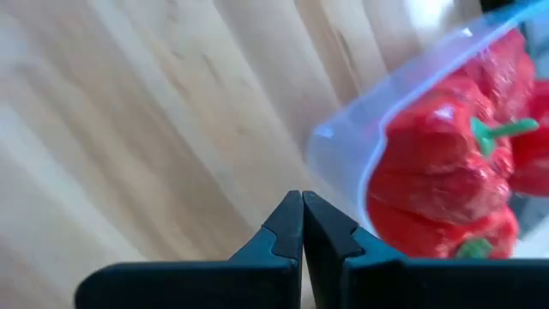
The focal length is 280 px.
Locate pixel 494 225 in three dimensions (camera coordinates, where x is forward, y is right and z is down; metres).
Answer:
(0.149, 0.116, 0.037)

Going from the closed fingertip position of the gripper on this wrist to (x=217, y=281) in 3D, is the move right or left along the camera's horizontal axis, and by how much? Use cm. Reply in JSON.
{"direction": "left", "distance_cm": 1.8}

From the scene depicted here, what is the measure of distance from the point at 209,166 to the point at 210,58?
0.218ft

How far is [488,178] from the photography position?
0.130 meters

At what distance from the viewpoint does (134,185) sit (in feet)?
0.550

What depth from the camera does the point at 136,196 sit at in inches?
6.67

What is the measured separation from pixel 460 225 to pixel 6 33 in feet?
0.801

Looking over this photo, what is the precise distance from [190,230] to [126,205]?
0.140 ft

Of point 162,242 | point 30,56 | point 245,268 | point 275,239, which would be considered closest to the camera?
point 245,268

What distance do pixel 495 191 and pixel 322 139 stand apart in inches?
3.82

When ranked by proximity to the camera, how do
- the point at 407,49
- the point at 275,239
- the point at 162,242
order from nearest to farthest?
the point at 275,239
the point at 162,242
the point at 407,49

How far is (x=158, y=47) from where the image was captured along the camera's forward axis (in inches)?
6.08

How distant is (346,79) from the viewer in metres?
0.195

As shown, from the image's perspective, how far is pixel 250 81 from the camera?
175 millimetres

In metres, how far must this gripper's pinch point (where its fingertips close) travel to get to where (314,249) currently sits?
0.028

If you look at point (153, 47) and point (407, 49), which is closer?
point (153, 47)

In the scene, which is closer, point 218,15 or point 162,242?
point 218,15

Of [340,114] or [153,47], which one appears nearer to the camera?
[153,47]

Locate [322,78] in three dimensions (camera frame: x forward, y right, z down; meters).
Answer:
(0.189, 0.029, -0.053)

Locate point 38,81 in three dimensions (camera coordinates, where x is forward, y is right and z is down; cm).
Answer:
(14.1, -12.3, -3.8)

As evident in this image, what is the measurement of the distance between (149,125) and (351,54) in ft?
0.457

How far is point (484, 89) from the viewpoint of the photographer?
152 millimetres

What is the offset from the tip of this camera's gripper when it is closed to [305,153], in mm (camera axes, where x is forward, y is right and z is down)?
(89, 8, -20)

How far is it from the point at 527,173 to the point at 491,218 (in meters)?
0.057

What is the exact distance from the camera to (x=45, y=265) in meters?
0.162

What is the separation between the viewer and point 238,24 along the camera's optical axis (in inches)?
6.48

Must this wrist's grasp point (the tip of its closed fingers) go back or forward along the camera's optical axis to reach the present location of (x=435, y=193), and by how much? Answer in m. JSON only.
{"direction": "forward", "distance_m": 0.027}
